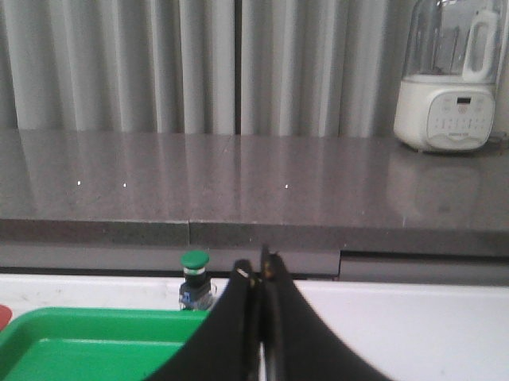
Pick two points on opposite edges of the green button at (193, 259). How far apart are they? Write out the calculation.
Actual span ≈ 3.5 cm
Edge pixels: (180, 259), (208, 259)
Span in the image = 208 - 180 = 28 px
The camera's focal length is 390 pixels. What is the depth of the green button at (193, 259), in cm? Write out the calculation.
Depth = focal length · actual span / span in the image = 390 · 3.5 / 28 = 48.8 cm
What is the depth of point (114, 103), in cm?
116.9
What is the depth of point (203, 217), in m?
0.58
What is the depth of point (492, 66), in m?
0.89
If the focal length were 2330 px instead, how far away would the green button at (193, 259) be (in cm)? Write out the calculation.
Depth = focal length · actual span / span in the image = 2330 · 3.5 / 28 = 291.2 cm
